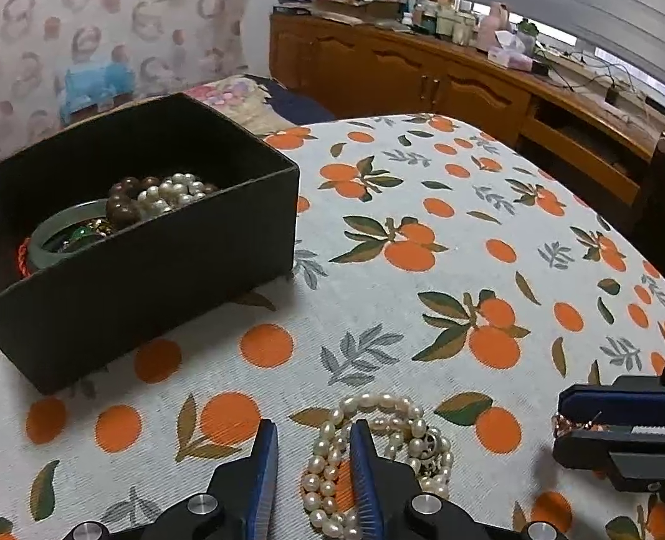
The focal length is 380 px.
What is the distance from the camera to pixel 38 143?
0.159 m

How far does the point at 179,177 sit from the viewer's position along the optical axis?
0.191m

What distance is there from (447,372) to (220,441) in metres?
0.094

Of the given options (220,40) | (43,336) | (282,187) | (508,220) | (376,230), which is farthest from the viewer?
(220,40)

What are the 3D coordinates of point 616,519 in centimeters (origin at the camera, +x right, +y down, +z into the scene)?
(12.6, 9.8, 10.4)

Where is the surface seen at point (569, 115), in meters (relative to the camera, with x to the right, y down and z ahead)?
(0.786, -0.553, 1.035)

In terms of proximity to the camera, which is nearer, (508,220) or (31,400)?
(31,400)

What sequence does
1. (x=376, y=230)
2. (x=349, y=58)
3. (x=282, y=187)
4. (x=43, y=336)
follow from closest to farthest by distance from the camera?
(x=43, y=336) → (x=282, y=187) → (x=376, y=230) → (x=349, y=58)

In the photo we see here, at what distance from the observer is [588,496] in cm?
11.2

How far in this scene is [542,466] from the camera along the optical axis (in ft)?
0.400

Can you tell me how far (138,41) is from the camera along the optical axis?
148.6 centimetres

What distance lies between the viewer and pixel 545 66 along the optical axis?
1207 millimetres

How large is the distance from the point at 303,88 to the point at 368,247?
197.6 cm

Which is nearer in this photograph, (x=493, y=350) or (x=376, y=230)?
(x=493, y=350)

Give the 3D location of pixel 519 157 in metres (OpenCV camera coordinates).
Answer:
(0.183, -0.117, 0.338)

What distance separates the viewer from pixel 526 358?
161 millimetres

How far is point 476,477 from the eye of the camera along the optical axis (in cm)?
11.8

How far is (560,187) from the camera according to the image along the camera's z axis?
1.016 feet

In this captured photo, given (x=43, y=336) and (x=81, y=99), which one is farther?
(x=81, y=99)

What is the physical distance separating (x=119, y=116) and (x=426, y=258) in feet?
0.630

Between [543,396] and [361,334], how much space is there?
0.088 meters

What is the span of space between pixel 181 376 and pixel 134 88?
6.434 feet
